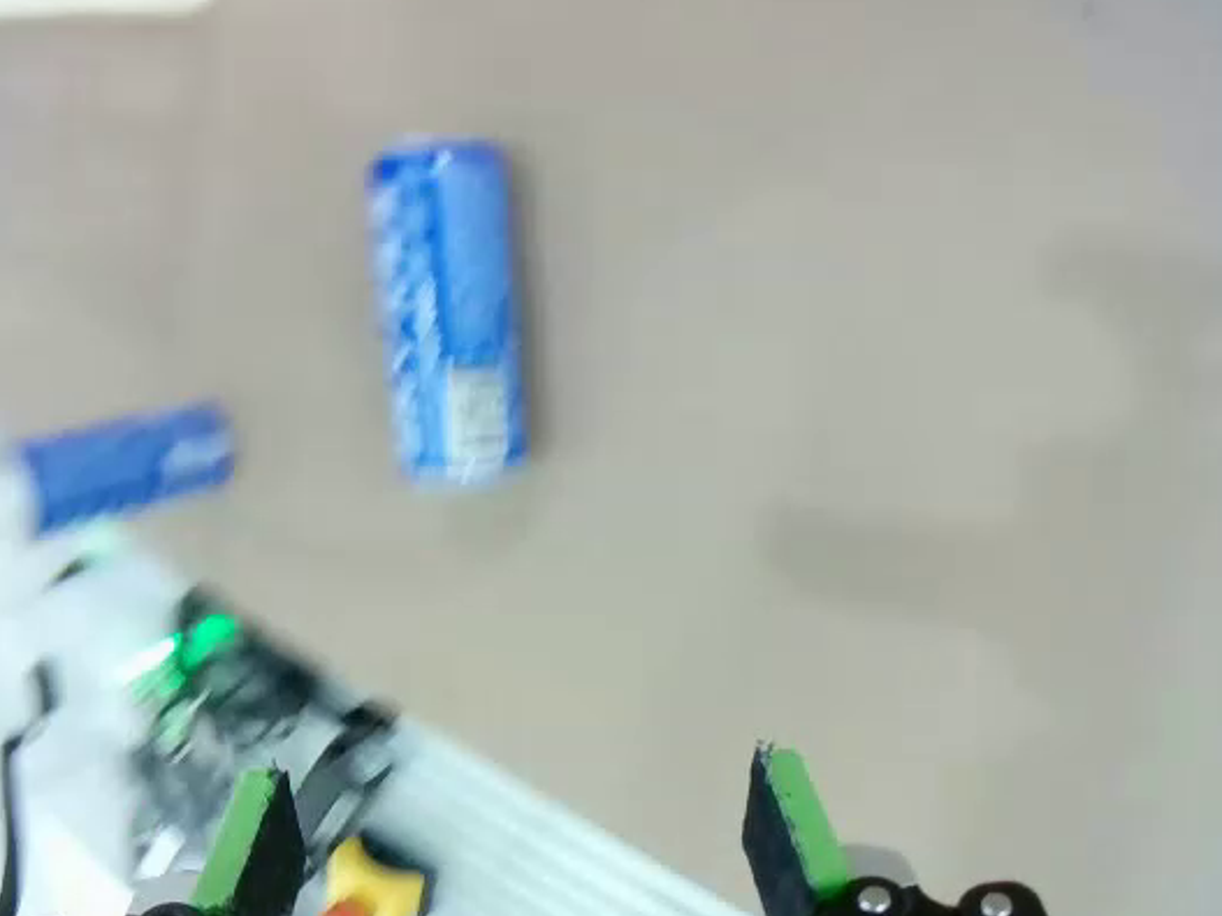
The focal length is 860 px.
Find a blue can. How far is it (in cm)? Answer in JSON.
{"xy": [439, 191], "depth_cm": 29.8}
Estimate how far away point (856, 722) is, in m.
0.317
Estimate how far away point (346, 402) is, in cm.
41.0
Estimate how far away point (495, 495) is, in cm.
38.0
